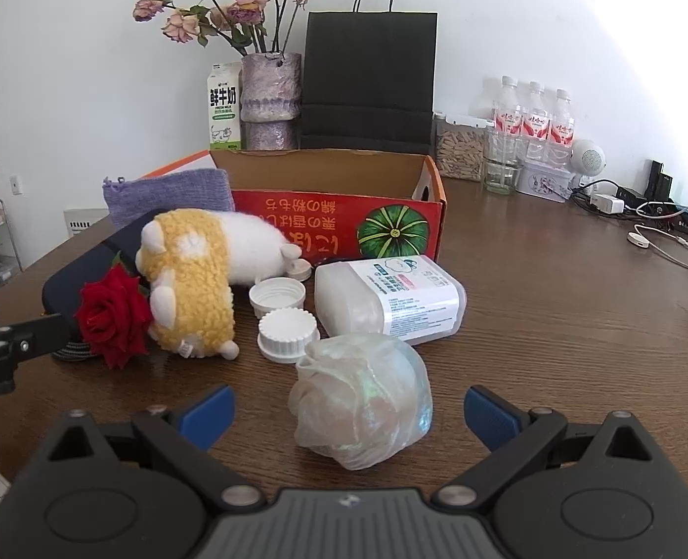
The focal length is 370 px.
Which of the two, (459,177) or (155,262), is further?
(459,177)

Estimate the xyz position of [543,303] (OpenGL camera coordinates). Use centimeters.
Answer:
(17.7, -1.9, -29.1)

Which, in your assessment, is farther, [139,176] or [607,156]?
[139,176]

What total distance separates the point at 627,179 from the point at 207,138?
3.406 feet

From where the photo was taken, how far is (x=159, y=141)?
0.87 meters

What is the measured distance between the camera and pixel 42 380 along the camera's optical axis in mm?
188

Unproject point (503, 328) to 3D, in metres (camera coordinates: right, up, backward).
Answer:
(0.120, -0.036, -0.257)

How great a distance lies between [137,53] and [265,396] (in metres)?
1.03

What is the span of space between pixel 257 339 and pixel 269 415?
60 millimetres

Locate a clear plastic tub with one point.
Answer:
[390, 297]

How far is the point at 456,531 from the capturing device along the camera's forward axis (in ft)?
0.14

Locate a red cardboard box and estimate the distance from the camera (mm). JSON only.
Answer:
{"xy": [340, 221], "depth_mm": 299}

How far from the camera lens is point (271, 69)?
0.63m

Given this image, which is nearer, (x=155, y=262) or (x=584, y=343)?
(x=155, y=262)

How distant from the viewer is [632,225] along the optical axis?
0.54 m

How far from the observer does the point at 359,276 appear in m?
0.23

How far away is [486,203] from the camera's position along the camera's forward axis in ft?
1.77

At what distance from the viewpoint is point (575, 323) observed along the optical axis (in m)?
0.26

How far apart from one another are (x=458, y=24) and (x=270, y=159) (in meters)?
0.51

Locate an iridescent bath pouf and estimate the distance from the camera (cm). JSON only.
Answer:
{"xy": [363, 401], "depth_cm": 12.9}
